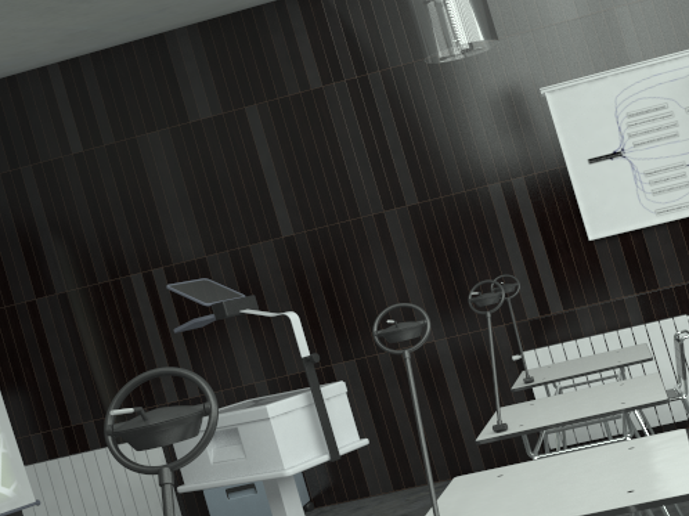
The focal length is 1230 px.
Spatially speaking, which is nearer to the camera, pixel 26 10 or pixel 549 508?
pixel 549 508

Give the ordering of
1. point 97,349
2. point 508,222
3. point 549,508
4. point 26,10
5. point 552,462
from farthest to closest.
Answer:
point 97,349 > point 508,222 > point 26,10 > point 552,462 > point 549,508

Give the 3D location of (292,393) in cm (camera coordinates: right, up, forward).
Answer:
(-21, -56, 513)

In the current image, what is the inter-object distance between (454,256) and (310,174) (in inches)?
42.3

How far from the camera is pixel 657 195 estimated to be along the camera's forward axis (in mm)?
7440

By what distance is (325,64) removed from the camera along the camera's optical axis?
313 inches

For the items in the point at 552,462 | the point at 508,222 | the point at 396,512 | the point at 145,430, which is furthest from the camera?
the point at 508,222

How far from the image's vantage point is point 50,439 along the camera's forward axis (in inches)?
330

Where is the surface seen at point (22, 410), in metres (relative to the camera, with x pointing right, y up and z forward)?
(-2.16, -1.03, 8.42)

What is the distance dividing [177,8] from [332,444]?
3.26 m

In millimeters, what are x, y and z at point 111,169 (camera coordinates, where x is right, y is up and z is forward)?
(-1538, 586, 8251)

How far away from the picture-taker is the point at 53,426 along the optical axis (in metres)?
8.37

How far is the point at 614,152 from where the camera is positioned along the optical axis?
7499mm

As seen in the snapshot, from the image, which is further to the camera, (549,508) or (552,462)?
(552,462)

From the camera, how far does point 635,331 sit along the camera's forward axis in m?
7.44

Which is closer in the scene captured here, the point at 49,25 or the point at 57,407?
the point at 49,25

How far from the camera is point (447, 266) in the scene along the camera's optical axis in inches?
306

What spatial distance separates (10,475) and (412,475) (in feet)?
8.14

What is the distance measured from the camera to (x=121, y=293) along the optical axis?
824 cm

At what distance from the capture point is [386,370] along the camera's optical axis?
25.8 feet

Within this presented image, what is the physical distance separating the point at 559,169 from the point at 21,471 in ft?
12.5

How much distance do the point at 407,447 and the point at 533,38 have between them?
8.93ft

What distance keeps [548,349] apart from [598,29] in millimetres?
2017
